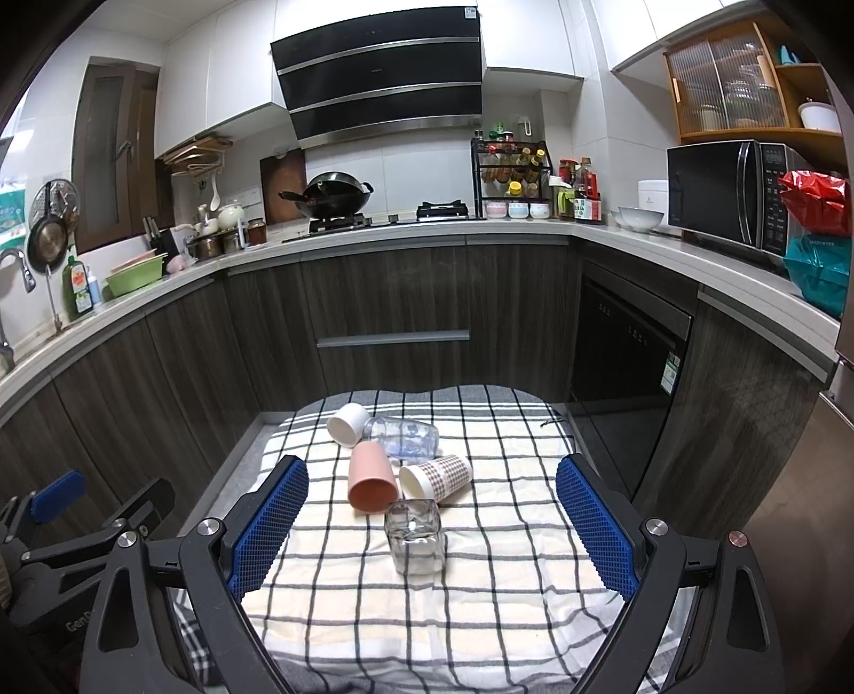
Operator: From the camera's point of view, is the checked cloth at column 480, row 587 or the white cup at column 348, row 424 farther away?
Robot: The white cup.
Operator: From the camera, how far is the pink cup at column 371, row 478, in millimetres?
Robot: Around 423 mm.
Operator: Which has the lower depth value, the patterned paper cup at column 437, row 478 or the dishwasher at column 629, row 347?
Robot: The patterned paper cup.
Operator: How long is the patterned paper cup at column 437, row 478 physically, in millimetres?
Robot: Around 107 mm.
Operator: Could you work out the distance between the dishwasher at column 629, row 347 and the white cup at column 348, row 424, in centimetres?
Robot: Around 69.4 cm.
